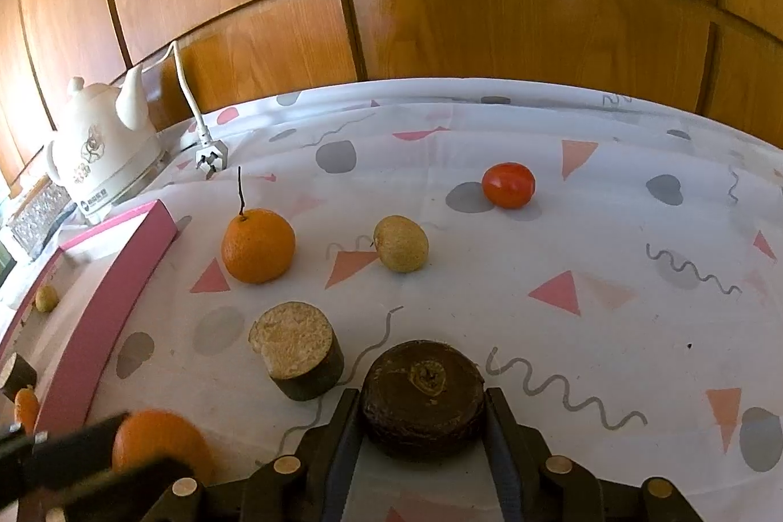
Input: Is the tan fruit at (401, 244) less broad than 2 inches? (yes/no)
Output: Yes.
Input: Left or right: in which direction does the red tomato at (509, 184) need to move to be horizontally centred, with the camera kept still?
Output: left
Input: Going from the tan fruit at (401, 244) to the red tomato at (509, 184), what are the camera-frame left/right, up/down and forward/back distances? (Unit: inches)
Output: 2.3 to the right; 1.6 up; 1.1 forward
